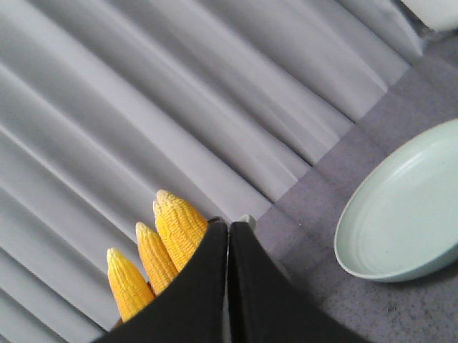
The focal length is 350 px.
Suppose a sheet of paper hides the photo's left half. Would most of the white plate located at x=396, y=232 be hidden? no
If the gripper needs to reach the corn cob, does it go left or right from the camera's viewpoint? left
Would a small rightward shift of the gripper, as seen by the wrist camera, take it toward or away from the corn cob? away from
